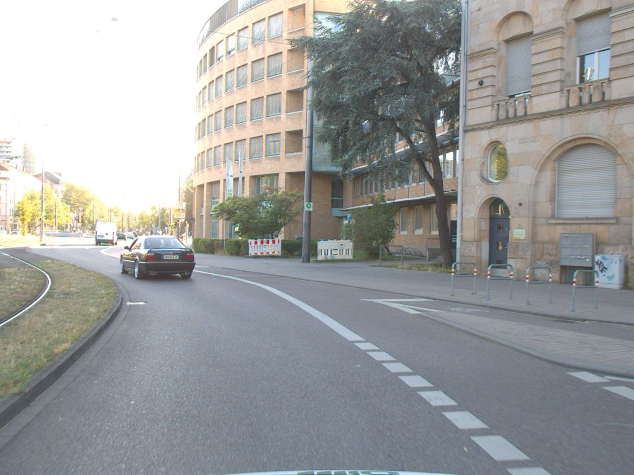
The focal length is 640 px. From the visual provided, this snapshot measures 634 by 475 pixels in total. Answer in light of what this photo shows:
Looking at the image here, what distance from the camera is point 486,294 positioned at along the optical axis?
16532 millimetres

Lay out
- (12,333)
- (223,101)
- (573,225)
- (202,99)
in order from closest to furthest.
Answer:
(12,333)
(573,225)
(223,101)
(202,99)

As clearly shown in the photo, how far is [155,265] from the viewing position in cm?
2028

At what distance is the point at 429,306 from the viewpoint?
44.6 feet

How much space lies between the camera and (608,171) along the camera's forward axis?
20.3 meters

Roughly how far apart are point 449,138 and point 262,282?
14.2 metres

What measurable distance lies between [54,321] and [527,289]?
1333 centimetres

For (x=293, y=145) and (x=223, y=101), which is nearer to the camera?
(x=293, y=145)

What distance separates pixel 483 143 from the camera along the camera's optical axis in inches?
950

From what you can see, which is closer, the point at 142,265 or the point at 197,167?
the point at 142,265

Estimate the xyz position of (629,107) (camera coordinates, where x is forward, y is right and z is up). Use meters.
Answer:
(19.37, 9.46, 3.74)

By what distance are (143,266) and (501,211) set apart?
14107 millimetres

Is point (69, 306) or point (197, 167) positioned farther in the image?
point (197, 167)

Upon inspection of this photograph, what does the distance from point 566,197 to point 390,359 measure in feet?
51.4

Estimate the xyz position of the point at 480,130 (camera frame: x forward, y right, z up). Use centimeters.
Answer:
(2424, 619, 386)

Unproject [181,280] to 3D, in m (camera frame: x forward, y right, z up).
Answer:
(20.45, -4.34, -1.32)

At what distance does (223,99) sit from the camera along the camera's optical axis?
66674 mm

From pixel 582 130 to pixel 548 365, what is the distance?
1513 centimetres

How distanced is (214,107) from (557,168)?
5178 cm

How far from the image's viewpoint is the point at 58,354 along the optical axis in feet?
23.9

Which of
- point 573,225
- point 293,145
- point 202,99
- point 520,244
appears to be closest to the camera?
point 573,225

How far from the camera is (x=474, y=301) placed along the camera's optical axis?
15224 mm

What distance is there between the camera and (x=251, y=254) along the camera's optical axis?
3976 centimetres
